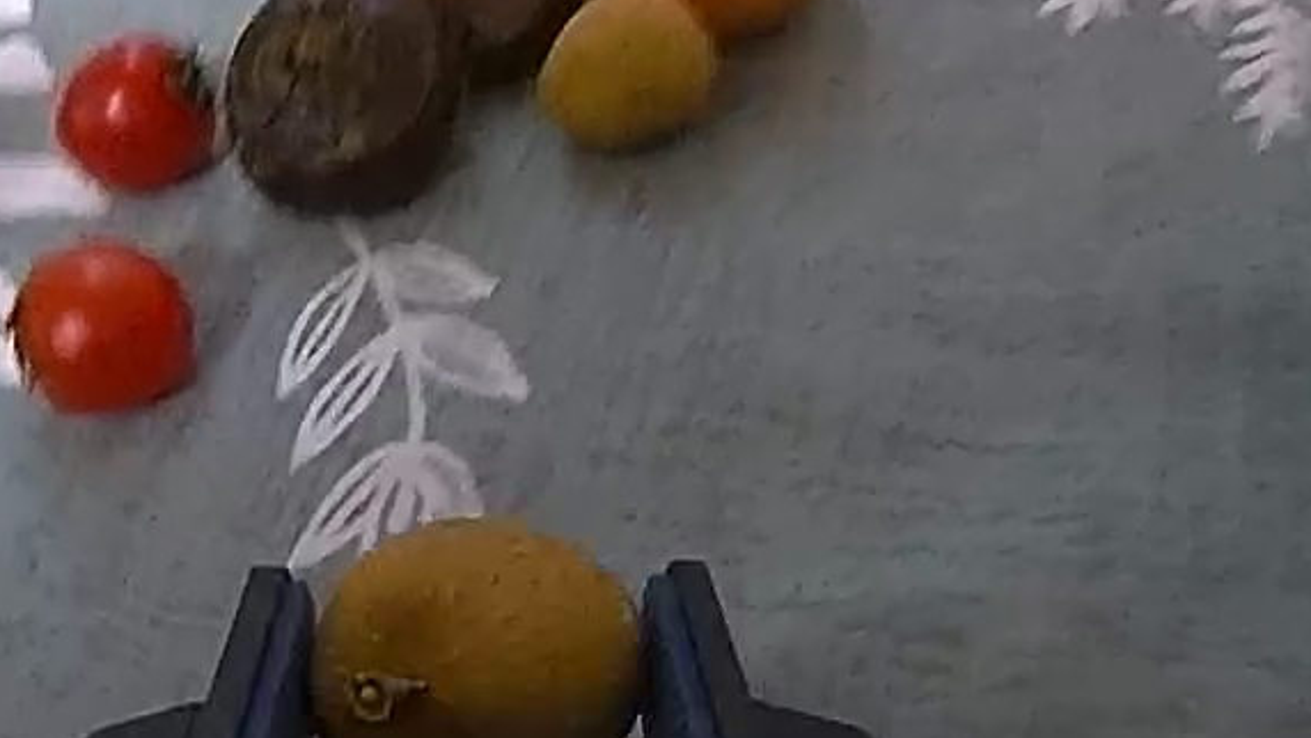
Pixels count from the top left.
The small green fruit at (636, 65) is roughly 0.029 metres across.
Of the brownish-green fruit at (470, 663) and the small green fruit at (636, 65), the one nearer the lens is the brownish-green fruit.
